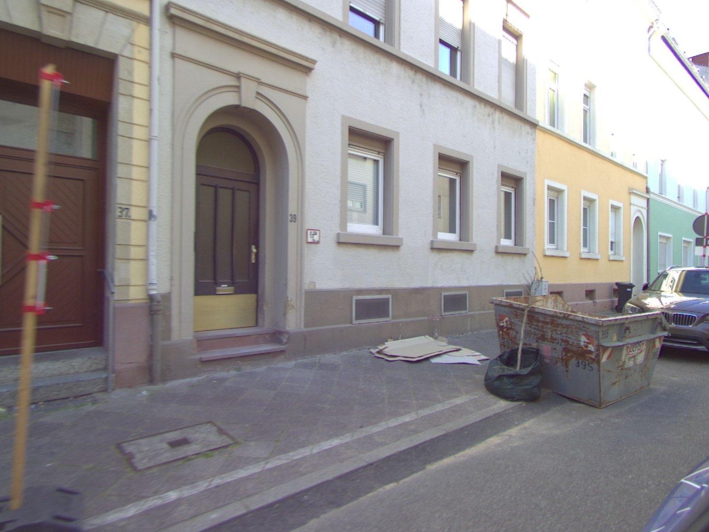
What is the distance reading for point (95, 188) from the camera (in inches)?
201

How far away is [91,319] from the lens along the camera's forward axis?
5076mm

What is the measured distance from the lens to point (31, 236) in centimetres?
469

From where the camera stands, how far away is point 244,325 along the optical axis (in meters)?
6.30

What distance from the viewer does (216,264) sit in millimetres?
6013

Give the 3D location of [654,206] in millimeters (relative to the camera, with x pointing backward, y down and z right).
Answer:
(-17623, -2228, 11717)

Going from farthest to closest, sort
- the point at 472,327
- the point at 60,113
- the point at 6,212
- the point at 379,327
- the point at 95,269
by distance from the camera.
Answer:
1. the point at 472,327
2. the point at 379,327
3. the point at 95,269
4. the point at 6,212
5. the point at 60,113

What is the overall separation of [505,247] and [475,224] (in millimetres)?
1176

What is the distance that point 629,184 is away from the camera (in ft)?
51.7

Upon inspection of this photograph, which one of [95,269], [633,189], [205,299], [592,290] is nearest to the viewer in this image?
[95,269]

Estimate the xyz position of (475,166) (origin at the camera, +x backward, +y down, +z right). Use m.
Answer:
(-9.34, -2.02, 2.54)

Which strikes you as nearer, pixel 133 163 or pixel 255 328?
pixel 133 163

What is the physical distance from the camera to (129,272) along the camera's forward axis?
4.77 m

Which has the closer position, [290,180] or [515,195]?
[290,180]

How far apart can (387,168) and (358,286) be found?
2.13m

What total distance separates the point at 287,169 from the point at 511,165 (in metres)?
6.18

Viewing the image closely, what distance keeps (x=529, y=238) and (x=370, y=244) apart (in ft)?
17.8

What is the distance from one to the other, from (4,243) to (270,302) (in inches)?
125

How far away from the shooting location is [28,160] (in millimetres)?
4668

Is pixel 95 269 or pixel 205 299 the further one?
pixel 205 299

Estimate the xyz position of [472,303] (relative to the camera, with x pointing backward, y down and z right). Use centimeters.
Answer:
(-919, 74, 242)

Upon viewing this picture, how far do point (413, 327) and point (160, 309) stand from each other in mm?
4434

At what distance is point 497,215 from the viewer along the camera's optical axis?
992cm
